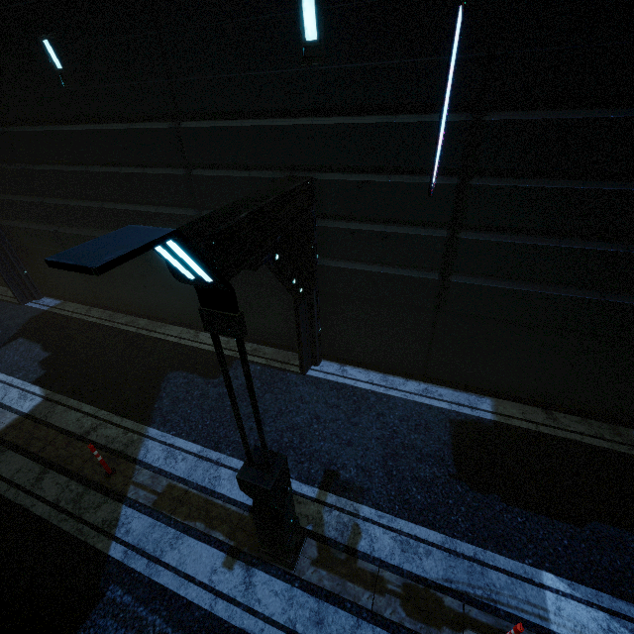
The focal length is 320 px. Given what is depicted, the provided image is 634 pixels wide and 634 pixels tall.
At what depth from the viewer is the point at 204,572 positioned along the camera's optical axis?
5129 mm

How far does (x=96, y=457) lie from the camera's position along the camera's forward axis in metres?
6.20

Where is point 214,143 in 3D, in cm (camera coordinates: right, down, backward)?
(-218, -369, -673)

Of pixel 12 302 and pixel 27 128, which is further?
pixel 12 302

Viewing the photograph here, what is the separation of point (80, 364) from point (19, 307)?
18.7 feet

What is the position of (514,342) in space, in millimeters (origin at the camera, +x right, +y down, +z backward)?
(4349, 556, -6977)

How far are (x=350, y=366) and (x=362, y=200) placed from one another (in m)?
4.53

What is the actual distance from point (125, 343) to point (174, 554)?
692cm

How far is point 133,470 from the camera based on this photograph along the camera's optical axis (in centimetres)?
660

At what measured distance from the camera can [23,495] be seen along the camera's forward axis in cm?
628

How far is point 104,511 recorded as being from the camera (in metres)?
5.96

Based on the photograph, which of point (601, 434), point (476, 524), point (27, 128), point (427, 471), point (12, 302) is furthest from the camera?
point (12, 302)

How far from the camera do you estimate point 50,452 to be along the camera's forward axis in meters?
7.03

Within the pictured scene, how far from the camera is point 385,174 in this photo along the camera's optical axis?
597 centimetres

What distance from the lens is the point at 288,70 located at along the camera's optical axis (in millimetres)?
5703

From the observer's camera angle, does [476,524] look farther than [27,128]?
No

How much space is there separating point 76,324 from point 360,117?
452 inches

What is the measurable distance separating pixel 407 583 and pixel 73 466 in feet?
22.6

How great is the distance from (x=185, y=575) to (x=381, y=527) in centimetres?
332

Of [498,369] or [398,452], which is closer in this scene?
[398,452]

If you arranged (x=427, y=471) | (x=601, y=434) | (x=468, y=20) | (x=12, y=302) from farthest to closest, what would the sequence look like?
(x=12, y=302) > (x=601, y=434) > (x=427, y=471) > (x=468, y=20)

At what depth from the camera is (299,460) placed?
665 centimetres

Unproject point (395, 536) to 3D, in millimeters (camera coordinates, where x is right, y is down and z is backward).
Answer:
(1349, 3758, -5430)
